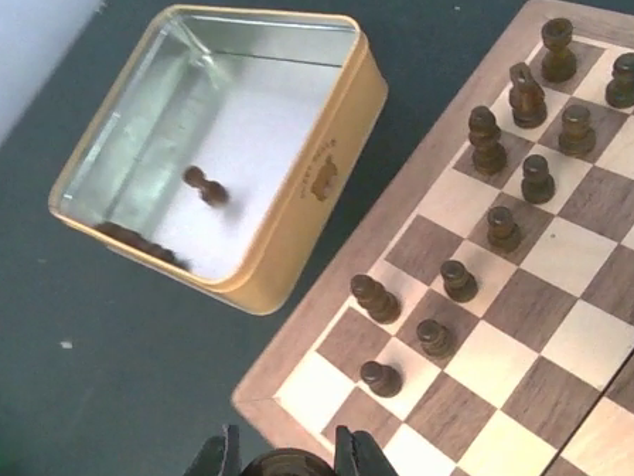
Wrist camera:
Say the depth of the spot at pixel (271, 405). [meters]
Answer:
0.289 meters
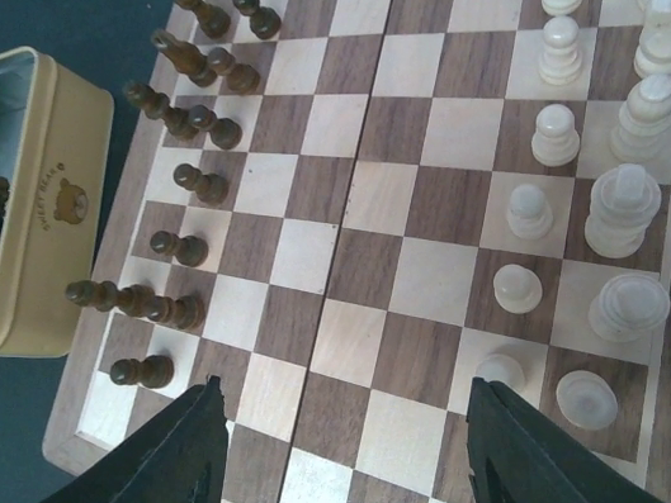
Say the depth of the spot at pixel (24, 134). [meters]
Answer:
0.269 meters
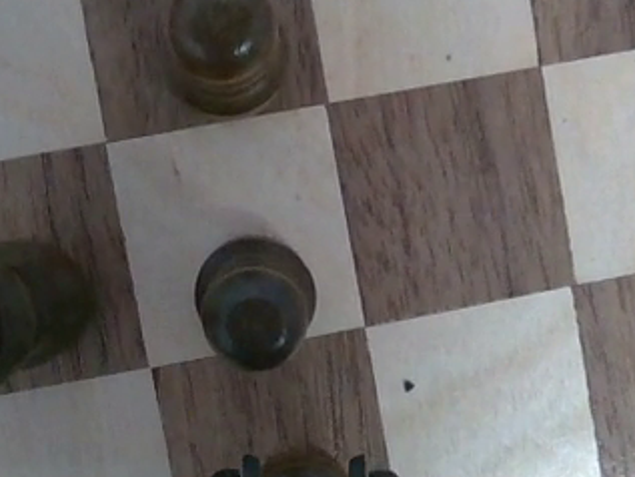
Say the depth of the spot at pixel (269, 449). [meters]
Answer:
0.108 meters
